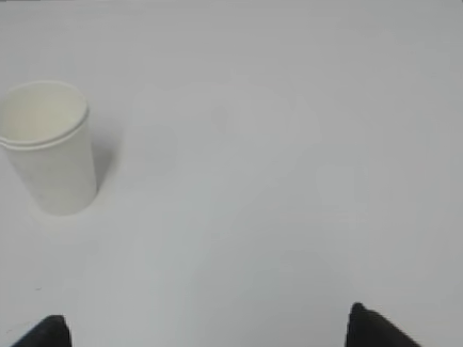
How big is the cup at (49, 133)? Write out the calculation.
Physical size ≈ 10.5 cm
Opposite edges: (19, 85), (91, 200)
Apparent size = √((91 - 19)² + (200 - 85)²) = 136 px
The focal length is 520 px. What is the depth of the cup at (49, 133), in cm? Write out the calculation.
Distance = focal length · physical size / apparent size = 520 · 10.5 / 136 = 40.1 cm
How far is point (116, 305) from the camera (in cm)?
38.8
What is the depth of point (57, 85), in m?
0.40
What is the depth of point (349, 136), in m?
0.50
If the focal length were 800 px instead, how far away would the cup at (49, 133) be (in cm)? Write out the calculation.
Distance = focal length · physical size / apparent size = 800 · 10.5 / 136 = 61.8 cm
